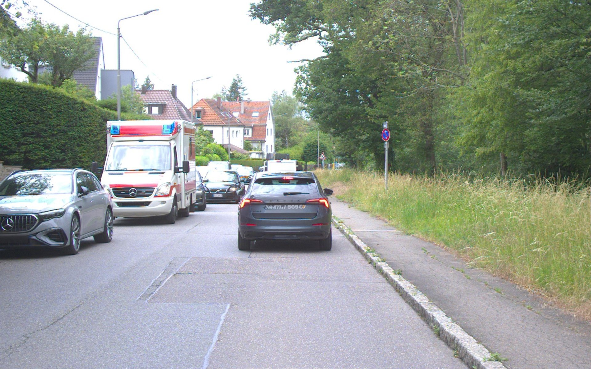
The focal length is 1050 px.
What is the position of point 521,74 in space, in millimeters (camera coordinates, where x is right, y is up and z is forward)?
(5937, 2764, 27503)

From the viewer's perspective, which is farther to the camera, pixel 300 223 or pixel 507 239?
pixel 300 223

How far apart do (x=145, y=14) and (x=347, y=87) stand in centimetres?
1411

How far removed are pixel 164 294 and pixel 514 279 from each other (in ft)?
14.1

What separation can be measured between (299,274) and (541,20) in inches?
584

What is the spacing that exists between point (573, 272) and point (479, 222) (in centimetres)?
853

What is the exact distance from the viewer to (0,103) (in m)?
38.5

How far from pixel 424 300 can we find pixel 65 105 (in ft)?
102

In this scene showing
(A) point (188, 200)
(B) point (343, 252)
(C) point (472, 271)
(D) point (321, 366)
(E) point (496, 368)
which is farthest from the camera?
(A) point (188, 200)

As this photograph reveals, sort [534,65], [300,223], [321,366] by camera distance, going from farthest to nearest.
[534,65] → [300,223] → [321,366]

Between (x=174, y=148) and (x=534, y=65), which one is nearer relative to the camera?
(x=534, y=65)

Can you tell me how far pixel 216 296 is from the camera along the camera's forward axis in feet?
40.6

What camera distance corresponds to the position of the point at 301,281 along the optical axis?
46.7ft

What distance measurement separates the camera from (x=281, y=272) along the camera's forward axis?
15517 mm

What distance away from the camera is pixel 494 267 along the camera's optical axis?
49.4 feet

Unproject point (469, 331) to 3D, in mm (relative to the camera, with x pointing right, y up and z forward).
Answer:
(1552, -1322, 9319)

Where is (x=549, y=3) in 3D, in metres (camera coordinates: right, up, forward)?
(6.80, 4.68, 28.03)

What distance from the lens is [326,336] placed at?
9.58 metres

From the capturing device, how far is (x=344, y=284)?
13.9 meters

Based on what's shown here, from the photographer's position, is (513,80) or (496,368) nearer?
(496,368)

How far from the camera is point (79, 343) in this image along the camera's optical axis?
9.05m

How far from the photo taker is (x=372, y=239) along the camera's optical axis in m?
21.1

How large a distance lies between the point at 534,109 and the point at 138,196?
11.1m
